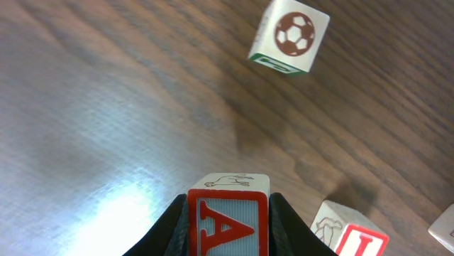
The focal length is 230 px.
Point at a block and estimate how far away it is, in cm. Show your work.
Position in the image: (229, 195)
Edges: (189, 214), (267, 214)
Apparent size = 267 - 189 = 78 px
Physical size ≈ 2.7 cm
Depth = focal length * physical size / apparent size = 230 * 2.7 / 78 = 8.0 cm
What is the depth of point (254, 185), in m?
0.088
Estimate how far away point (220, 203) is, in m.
0.079
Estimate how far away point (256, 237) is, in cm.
7.7
